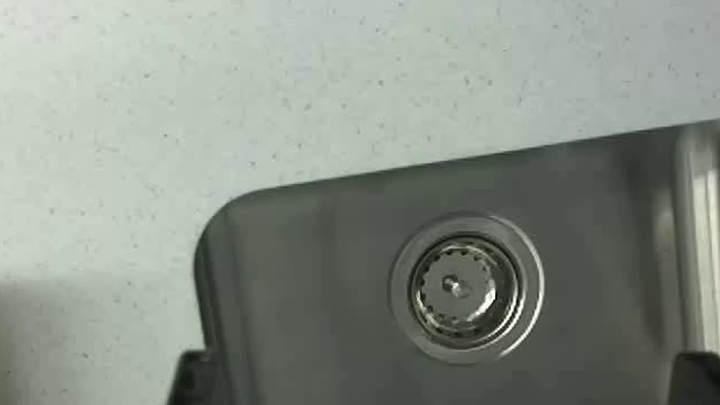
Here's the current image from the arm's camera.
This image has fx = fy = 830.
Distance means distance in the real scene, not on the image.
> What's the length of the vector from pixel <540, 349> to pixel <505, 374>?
Just about 0.032m.
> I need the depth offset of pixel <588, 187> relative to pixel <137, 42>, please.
Just about 0.201m.
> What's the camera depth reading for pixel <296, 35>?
Looks like 0.451m.
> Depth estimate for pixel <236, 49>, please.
Around 0.447m.
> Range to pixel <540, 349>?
That's 0.651m.
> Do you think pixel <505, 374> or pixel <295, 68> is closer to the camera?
Pixel <295, 68> is closer.
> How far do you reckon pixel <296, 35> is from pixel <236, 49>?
Roughly 0.033m.
